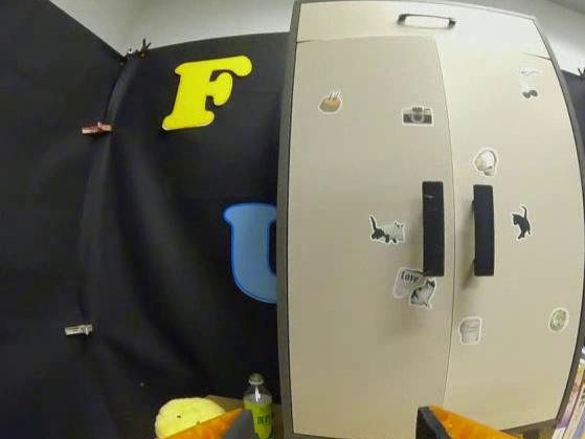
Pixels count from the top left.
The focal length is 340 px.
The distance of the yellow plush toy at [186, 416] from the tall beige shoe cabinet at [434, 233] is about 0.59 m.
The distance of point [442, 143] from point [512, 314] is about 0.31 m.
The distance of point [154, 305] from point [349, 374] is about 0.72 m.
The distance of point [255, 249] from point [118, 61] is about 1.02 m.
